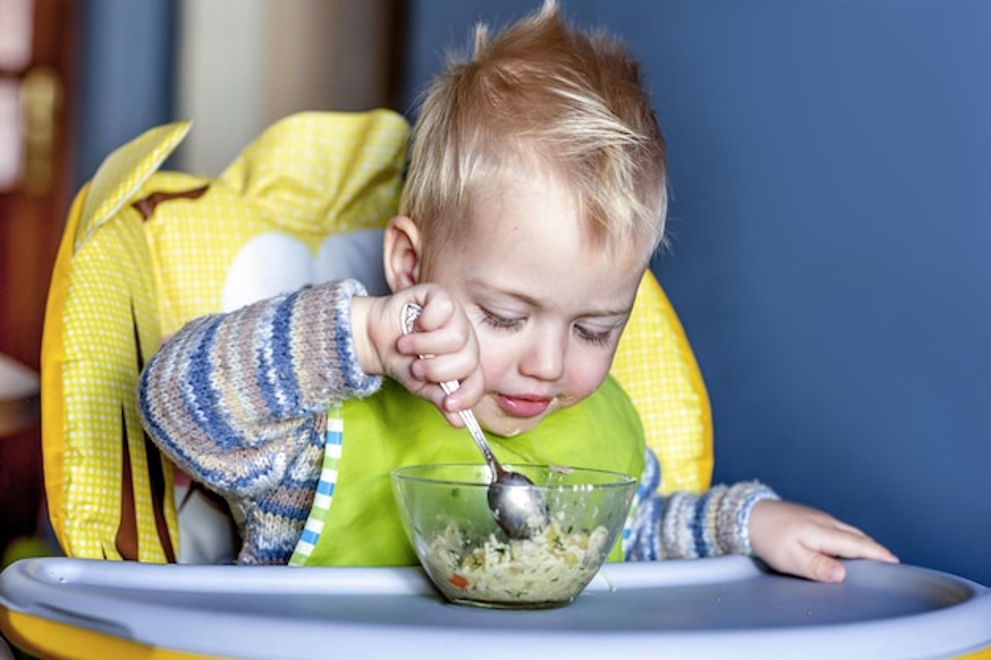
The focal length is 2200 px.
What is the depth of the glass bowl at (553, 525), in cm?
114.0
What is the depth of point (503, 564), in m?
1.14
